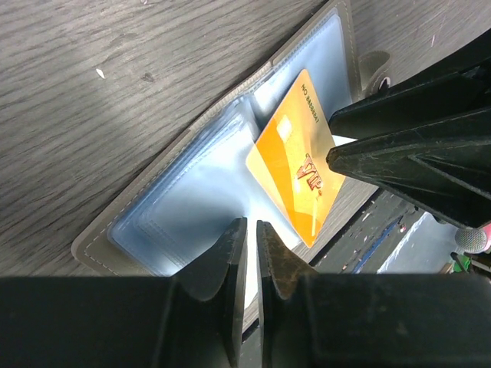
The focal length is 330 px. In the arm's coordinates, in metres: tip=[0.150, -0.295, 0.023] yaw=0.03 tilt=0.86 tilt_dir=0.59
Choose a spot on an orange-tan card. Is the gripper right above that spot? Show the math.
Orange-tan card: pixel (285, 160)
Going straight down, the gripper lands at: (229, 215)
Offset right in the image: about 0.023 m
Offset up in the image: about 0.025 m
Image right, in the arm's axes = (cos(yaw), sin(yaw)) = (cos(0.03), sin(0.03)) = (1.000, 0.030)
Image up, in the arm's axes = (-sin(yaw), cos(yaw)) = (-0.030, 1.000)
Move = offset right * image right + offset up * image up = 0.023 * (1.000, 0.030) + 0.025 * (-0.030, 1.000) = (0.022, 0.026) m
Target = tip + move = (0.150, -0.295) + (0.022, 0.026) = (0.172, -0.269) m
Length of the move = sqrt(0.022^2 + 0.026^2) = 0.034 m
Lined up (within 0.02 m)? 0.034 >= 0.02, so no
